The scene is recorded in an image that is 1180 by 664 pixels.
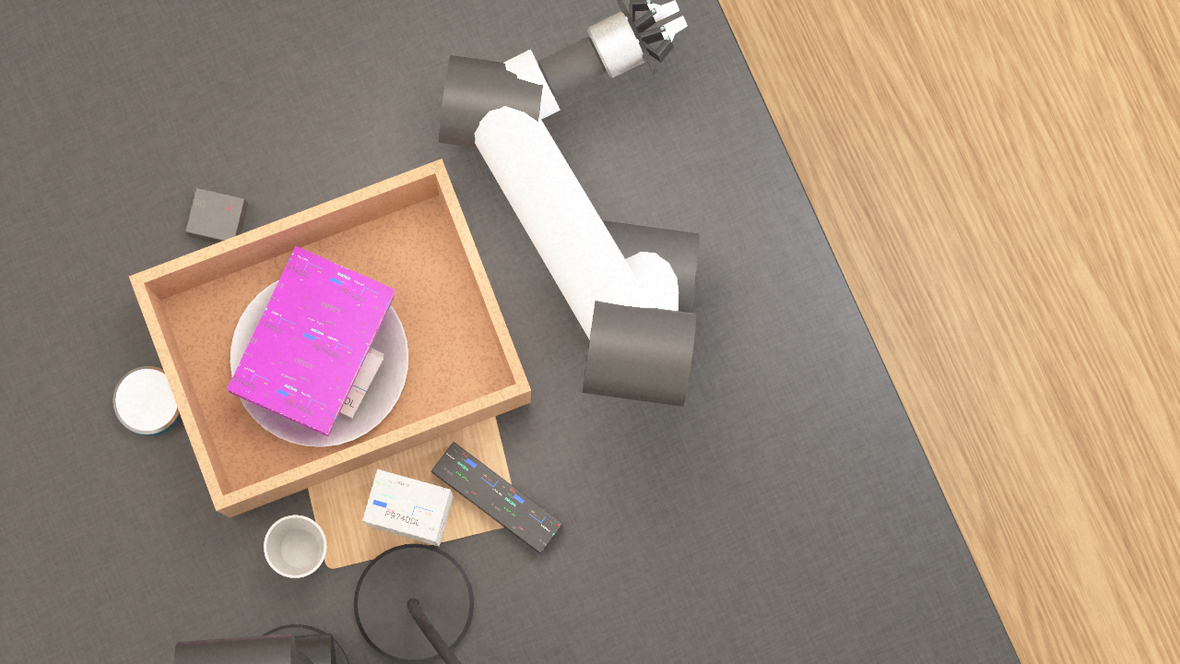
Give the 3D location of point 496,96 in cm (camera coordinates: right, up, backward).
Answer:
(-11.0, 27.7, -338.0)

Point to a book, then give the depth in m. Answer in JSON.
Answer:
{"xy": [312, 341], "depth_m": 3.484}

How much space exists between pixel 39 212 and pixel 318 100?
37.7 cm

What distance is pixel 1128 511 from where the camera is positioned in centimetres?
451.8

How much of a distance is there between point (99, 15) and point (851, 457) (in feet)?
3.619

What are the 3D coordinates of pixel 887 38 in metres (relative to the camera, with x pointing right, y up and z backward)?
(0.475, 0.469, -4.593)

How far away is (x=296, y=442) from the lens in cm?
356.3

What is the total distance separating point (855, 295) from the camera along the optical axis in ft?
14.912

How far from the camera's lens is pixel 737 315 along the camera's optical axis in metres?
3.621

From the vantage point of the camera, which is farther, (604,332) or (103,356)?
(103,356)

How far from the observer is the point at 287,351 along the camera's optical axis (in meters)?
3.481

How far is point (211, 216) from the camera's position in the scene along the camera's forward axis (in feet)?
11.723

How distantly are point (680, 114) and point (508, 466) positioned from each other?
1.629ft

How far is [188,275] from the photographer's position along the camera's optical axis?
350.1 centimetres

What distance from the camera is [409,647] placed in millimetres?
3543

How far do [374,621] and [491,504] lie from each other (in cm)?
20.3

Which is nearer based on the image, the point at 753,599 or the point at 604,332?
the point at 604,332
